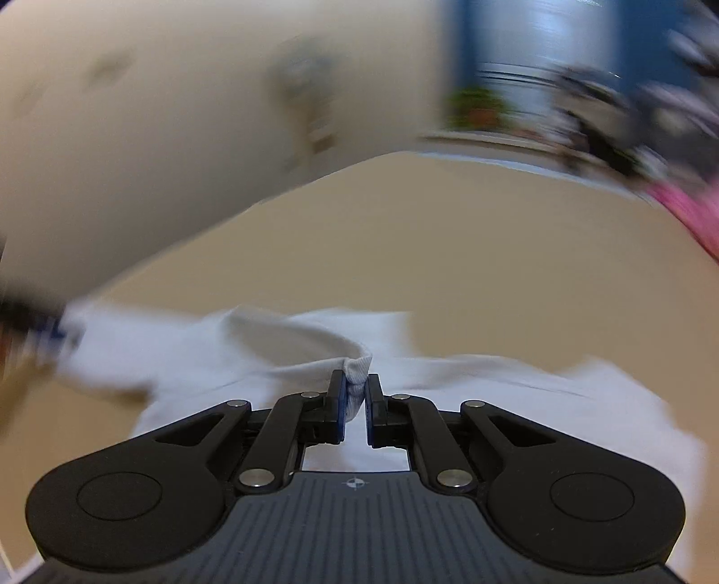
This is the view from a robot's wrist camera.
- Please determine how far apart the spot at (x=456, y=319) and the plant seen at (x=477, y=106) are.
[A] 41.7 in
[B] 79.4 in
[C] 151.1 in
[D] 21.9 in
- B
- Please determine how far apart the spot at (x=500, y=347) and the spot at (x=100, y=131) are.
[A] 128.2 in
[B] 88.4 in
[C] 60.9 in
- C
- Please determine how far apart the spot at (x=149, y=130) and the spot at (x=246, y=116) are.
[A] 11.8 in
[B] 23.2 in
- B
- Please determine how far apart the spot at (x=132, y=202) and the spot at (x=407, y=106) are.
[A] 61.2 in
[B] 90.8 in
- A
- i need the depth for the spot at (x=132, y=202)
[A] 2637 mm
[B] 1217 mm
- B
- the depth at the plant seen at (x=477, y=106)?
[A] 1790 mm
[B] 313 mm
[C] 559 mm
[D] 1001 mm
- A
